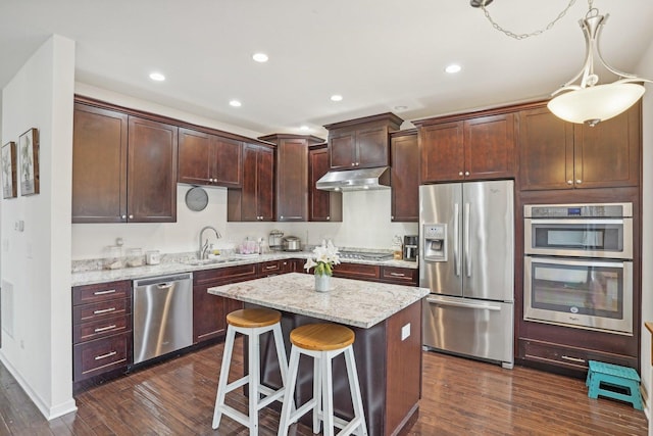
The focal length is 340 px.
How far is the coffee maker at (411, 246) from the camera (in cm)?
425.0
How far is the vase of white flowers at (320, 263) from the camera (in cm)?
247.2
